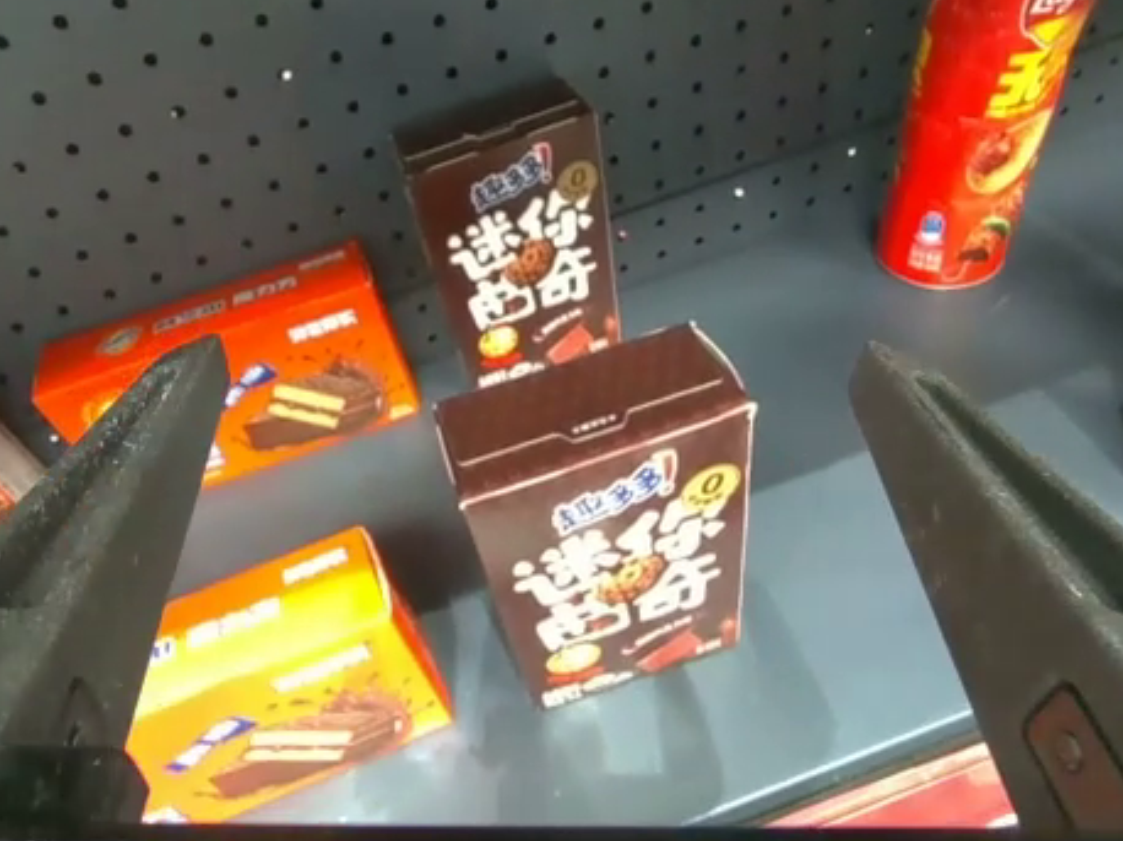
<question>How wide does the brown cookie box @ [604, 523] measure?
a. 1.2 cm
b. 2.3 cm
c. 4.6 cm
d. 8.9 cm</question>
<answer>d</answer>
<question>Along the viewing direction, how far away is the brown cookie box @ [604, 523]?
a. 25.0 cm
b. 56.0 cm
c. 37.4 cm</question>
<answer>a</answer>
